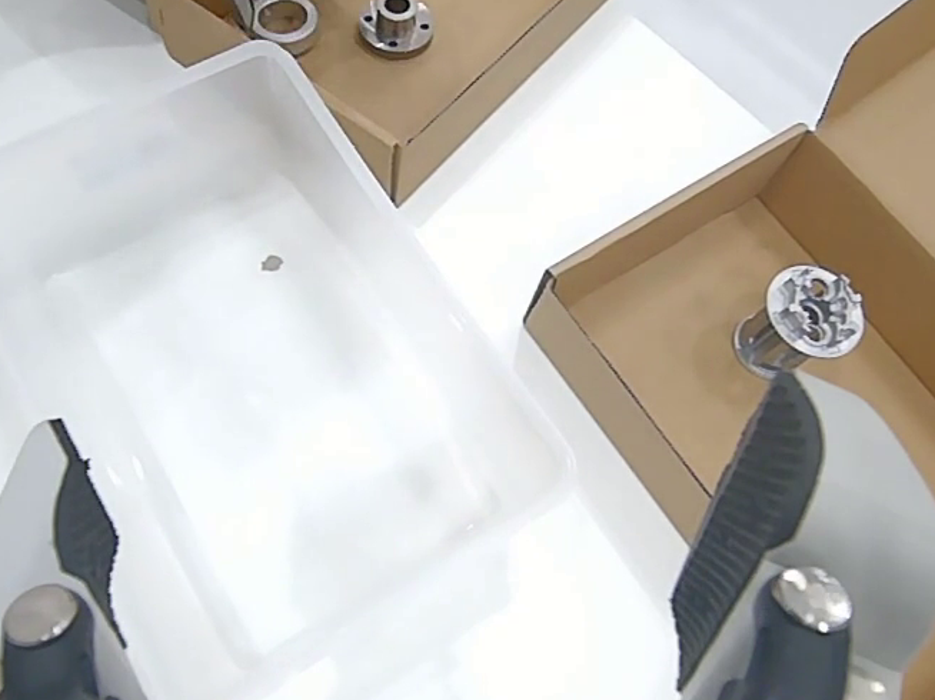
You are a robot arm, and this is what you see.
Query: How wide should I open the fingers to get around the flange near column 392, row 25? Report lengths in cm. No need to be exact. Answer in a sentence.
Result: A grasp on the flange near column 392, row 25 requires a jaw opening of about 5 cm.
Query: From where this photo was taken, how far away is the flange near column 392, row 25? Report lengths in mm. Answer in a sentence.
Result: The camera is separated from the flange near column 392, row 25 by 480 mm.
